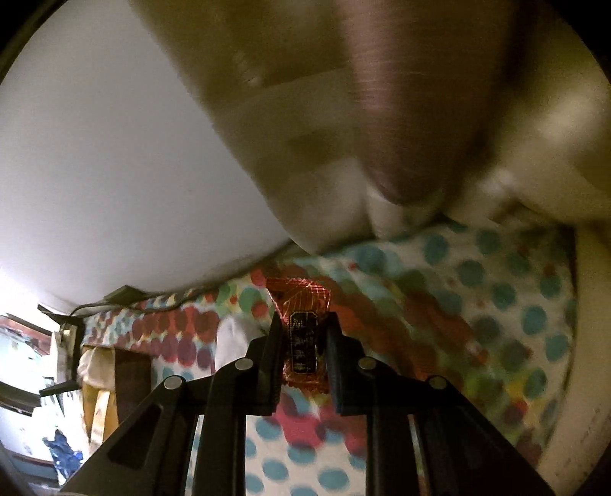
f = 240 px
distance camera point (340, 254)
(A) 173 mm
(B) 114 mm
(A) 173 mm
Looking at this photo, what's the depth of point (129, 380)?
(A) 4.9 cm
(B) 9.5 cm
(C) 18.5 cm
(C) 18.5 cm
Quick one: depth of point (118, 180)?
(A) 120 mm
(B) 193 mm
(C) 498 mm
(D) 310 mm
(A) 120 mm
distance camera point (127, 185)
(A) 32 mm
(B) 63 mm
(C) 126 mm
(C) 126 mm
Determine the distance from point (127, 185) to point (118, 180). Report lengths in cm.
0.9 cm
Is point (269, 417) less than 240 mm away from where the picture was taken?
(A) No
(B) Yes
(B) Yes
